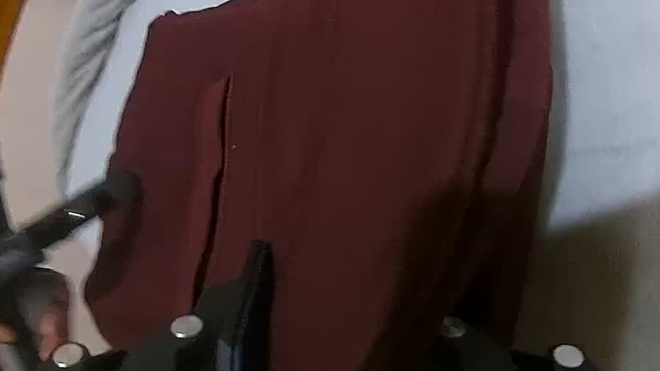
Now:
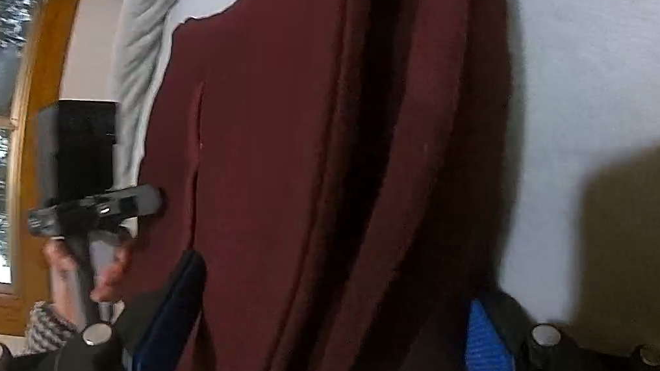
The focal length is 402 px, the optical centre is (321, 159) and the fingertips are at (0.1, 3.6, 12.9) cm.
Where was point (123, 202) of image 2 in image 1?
[98, 199]
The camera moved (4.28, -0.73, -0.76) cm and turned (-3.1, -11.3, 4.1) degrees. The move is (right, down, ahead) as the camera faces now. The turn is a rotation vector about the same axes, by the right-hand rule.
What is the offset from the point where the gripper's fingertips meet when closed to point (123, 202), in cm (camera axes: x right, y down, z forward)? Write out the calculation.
Same point in image 1: (98, 199)
Lens distortion: too large to triangulate
Estimated depth ≈ 26.0 cm
Right of the camera ≈ -14.1 cm
Down from the camera ≈ 3.1 cm
Offset = (right, down, depth) - fingertips = (-14.1, 3.1, 26.0) - (0.1, 3.6, 12.9) = (-14.2, -0.5, 13.1) cm
Between the fingers? no
